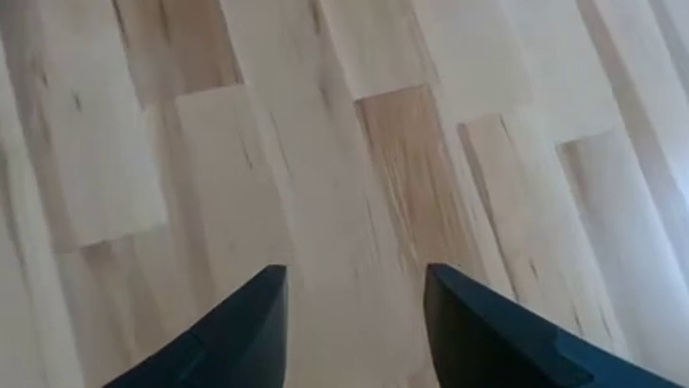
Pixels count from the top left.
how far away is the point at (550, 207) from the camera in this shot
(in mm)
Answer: 245 mm
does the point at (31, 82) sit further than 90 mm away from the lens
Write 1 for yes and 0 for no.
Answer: 1
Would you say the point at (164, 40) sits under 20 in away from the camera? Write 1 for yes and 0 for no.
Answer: 1
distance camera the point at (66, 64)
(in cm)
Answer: 19.8 cm
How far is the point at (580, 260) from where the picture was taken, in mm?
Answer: 244 mm
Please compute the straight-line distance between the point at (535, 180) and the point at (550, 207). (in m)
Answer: 0.014 m
